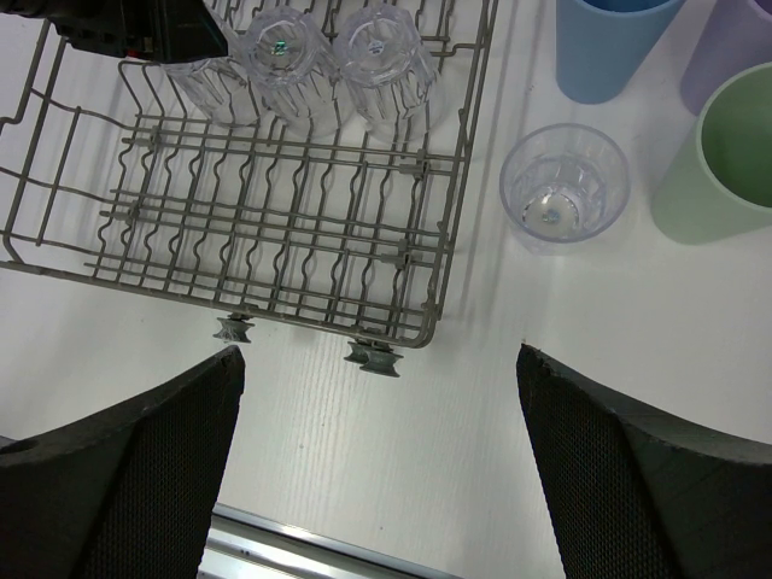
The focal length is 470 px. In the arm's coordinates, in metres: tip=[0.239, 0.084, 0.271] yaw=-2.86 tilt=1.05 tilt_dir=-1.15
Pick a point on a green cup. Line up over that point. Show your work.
Green cup: pixel (714, 196)
Where the gripper would land: (455, 365)
Gap right in the picture ≈ 0.160 m
Gap up in the picture ≈ 0.091 m
Picture right, in the arm's axes = (cos(yaw), sin(yaw)) = (cos(-2.86), sin(-2.86)) = (-0.961, -0.278)
Picture up, in the arm's axes = (-sin(yaw), cos(yaw)) = (0.278, -0.961)
Move = gap right · picture right + gap up · picture up = 0.160 · (-0.961, -0.278) + 0.091 · (0.278, -0.961) = (-0.128, -0.132) m
Goal = tip + move = (0.239, 0.084) + (-0.128, -0.132) = (0.111, -0.048) m
Distance to move = √((-0.128)² + (-0.132)²) = 0.184 m
Lined up before moving (within 0.02 m)? 0.184 ≥ 0.02, so no
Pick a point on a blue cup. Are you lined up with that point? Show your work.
Blue cup: pixel (607, 36)
Where the gripper would land: (455, 365)
Gap right in the picture ≈ 0.116 m
Gap up in the picture ≈ 0.207 m
Picture right, in the arm's axes = (cos(yaw), sin(yaw)) = (cos(-2.86), sin(-2.86)) = (-0.961, -0.278)
Picture up, in the arm's axes = (-sin(yaw), cos(yaw)) = (0.278, -0.961)
Move = gap right · picture right + gap up · picture up = 0.116 · (-0.961, -0.278) + 0.207 · (0.278, -0.961) = (-0.054, -0.231) m
Goal = tip + move = (0.239, 0.084) + (-0.054, -0.231) = (0.185, -0.147) m
Distance to move = √((-0.054)² + (-0.231)²) = 0.237 m
Lined up (within 0.02 m)? 0.237 ≥ 0.02, so no
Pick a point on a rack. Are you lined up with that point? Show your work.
Rack: pixel (256, 222)
Where the gripper would land: (455, 365)
Gap right in the picture ≈ -0.185 m
Gap up in the picture ≈ 0.138 m
Picture right, in the arm's axes = (cos(yaw), sin(yaw)) = (cos(-2.86), sin(-2.86)) = (-0.961, -0.278)
Picture up, in the arm's axes = (-sin(yaw), cos(yaw)) = (0.278, -0.961)
Move = gap right · picture right + gap up · picture up = -0.185 · (-0.961, -0.278) + 0.138 · (0.278, -0.961) = (0.216, -0.081) m
Goal = tip + move = (0.239, 0.084) + (0.216, -0.081) = (0.455, 0.003) m
Distance to move = √(0.216² + (-0.081)²) = 0.231 m
Lined up (within 0.02 m)? 0.231 ≥ 0.02, so no
